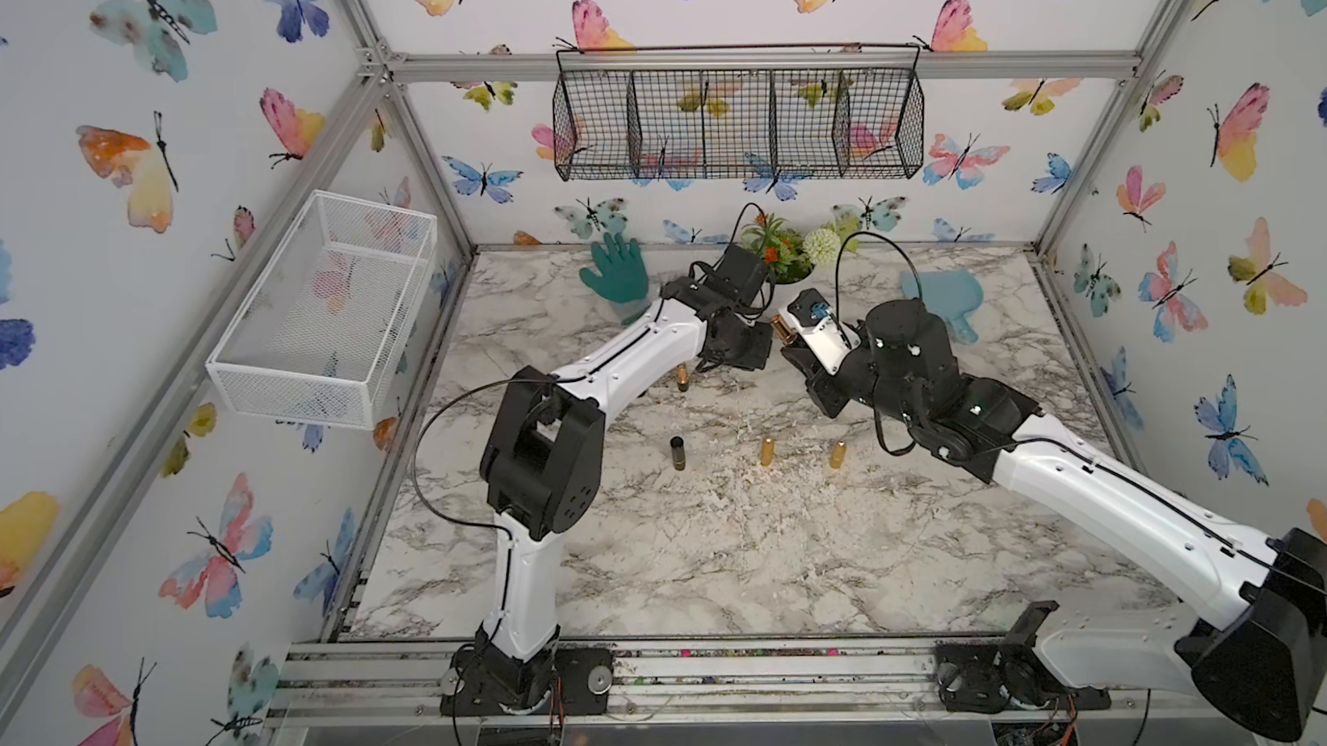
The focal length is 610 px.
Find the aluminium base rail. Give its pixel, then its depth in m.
(785, 677), 0.767 m
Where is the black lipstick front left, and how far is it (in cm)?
(679, 457), 90.7 cm
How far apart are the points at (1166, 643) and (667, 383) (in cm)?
71.6
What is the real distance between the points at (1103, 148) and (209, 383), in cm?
130.0
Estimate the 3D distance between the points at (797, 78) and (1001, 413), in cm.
62.3
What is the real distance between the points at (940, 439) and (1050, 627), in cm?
28.3
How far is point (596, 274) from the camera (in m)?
1.19
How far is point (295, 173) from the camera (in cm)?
77.1
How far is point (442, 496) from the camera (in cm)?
90.6
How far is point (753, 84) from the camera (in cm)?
96.1
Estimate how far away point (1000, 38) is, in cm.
94.4
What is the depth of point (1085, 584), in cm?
83.0
